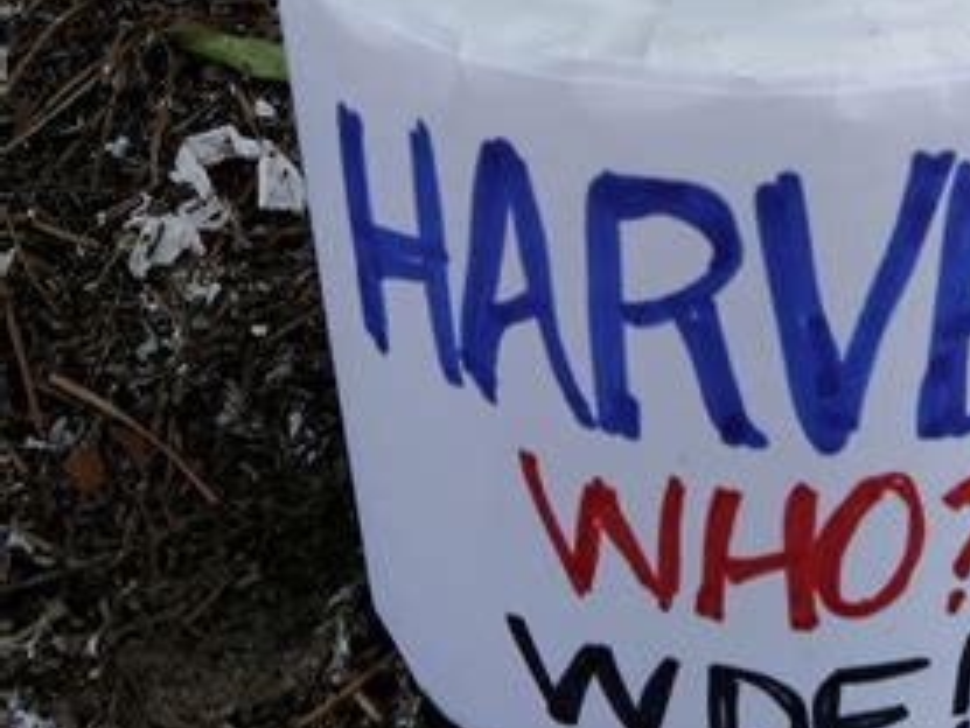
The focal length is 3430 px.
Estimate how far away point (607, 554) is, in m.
0.396
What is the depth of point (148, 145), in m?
0.519
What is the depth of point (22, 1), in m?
0.554
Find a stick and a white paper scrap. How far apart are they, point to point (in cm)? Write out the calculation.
Stick: at (134, 428), depth ≈ 47.4 cm
White paper scrap: at (173, 232), depth ≈ 50.0 cm
Gap across the image ≈ 2.8 cm
Depth gap = 50.0 - 47.4 = 2.6 cm
Distance = sqrt(gap across the image^2 + depth gap^2) = sqrt(2.8^2 + 2.6^2) = 3.8 cm
